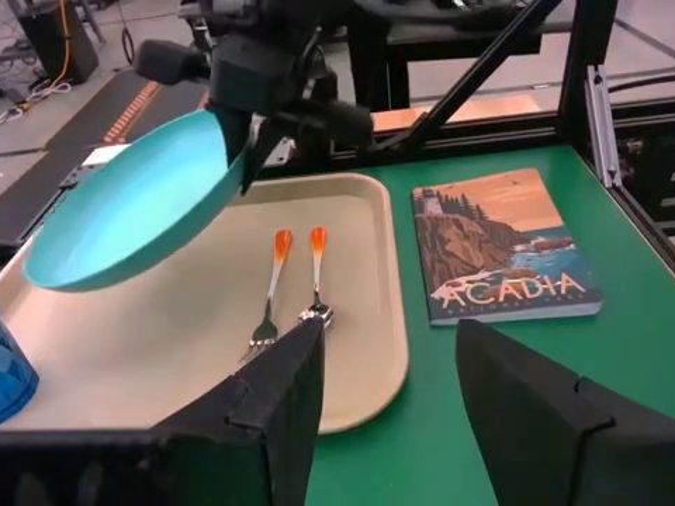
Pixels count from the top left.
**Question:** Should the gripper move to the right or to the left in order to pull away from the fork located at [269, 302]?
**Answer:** Right

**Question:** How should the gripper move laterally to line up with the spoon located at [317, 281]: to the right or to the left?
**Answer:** Left

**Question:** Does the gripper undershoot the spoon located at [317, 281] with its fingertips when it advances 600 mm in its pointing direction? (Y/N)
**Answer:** N

